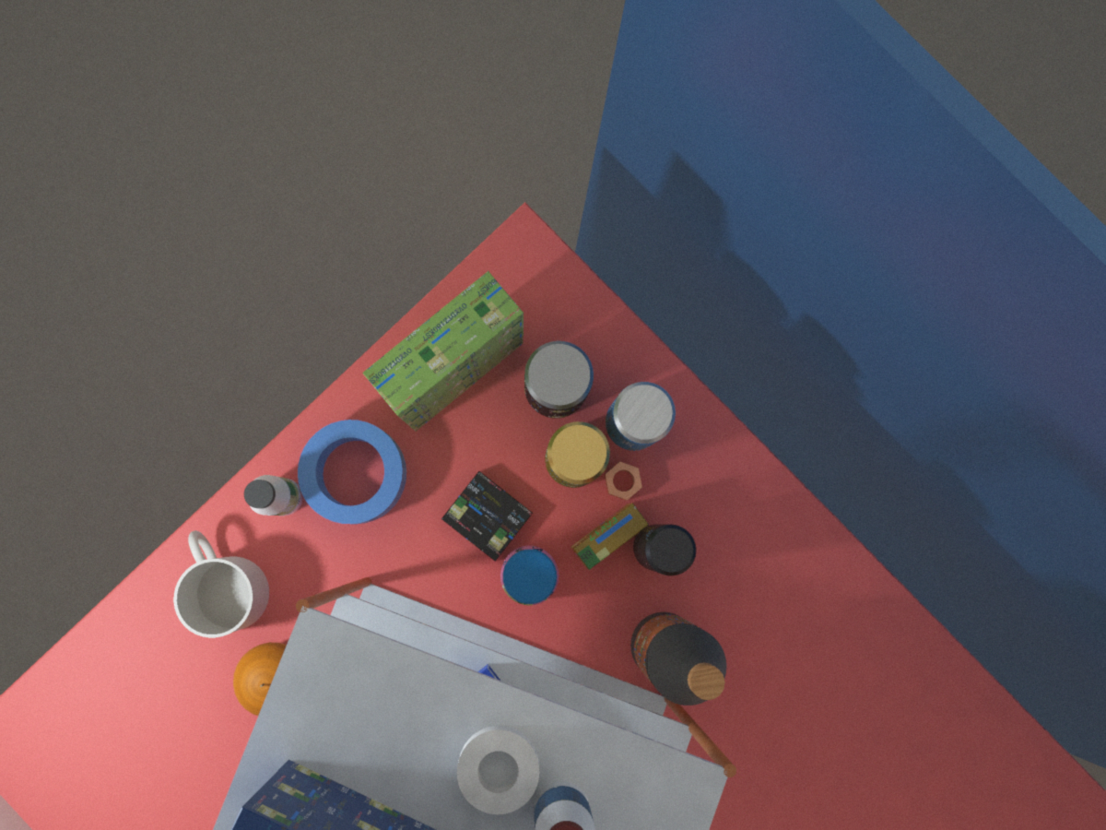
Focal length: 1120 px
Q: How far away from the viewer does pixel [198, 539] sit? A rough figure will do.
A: 1.23 meters.
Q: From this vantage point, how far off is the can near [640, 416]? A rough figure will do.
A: 1.18 meters.
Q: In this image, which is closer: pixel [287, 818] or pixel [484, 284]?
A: Pixel [287, 818].
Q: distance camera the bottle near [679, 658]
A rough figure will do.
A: 1.05 meters.
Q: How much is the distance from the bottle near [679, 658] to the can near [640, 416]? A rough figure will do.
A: 0.26 meters.
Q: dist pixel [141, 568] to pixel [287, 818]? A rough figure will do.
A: 0.60 meters.
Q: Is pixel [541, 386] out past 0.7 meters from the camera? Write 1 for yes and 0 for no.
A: 1
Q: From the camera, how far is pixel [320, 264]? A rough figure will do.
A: 2.25 meters.
